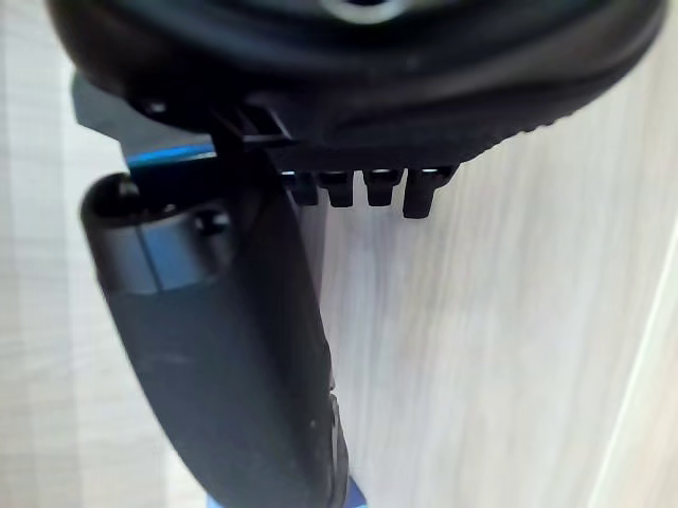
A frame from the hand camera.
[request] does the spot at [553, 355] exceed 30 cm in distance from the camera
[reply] no
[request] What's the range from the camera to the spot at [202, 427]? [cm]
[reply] ~6.2 cm
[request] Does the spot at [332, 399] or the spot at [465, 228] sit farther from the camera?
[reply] the spot at [465, 228]
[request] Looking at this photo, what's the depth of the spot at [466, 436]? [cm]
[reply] ~17.3 cm
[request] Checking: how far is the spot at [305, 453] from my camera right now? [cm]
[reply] ~6.8 cm
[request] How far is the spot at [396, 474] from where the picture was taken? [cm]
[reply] ~22.4 cm
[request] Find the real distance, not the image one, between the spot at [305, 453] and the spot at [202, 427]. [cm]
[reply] ~2.2 cm
